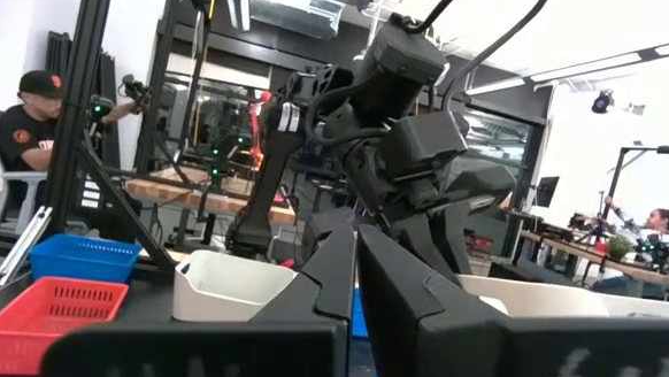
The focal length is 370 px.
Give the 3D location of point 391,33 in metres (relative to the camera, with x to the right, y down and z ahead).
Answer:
(0.044, -0.120, 0.290)

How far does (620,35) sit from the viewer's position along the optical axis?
317.4 centimetres

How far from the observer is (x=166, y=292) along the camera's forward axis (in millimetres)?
687

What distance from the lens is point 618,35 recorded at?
3181 mm

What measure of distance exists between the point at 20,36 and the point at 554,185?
5.202m

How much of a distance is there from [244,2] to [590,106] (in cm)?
416.1

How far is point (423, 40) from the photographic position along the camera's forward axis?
305 millimetres

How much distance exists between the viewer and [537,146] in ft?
16.244

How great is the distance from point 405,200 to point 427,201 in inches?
0.70

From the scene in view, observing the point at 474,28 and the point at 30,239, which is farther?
the point at 474,28

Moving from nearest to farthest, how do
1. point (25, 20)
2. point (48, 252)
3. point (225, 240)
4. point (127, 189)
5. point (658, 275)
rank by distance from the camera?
point (48, 252)
point (225, 240)
point (127, 189)
point (658, 275)
point (25, 20)

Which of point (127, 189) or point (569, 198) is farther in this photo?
point (569, 198)

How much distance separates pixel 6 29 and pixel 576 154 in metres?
5.881

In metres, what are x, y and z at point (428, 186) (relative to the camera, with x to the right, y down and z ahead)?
(0.073, -0.001, 0.293)

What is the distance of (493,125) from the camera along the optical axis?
494.2cm

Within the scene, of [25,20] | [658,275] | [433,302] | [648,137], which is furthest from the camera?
[648,137]

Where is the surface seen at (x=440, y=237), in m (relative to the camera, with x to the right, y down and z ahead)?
(0.080, 0.037, 0.285)

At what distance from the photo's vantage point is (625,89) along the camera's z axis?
14.111 ft

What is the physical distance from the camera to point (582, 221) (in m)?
3.504

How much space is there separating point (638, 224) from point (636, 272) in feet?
3.186

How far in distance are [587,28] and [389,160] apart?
3.984 metres

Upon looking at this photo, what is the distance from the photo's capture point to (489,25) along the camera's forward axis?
392.2 centimetres

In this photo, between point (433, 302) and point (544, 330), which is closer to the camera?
point (544, 330)
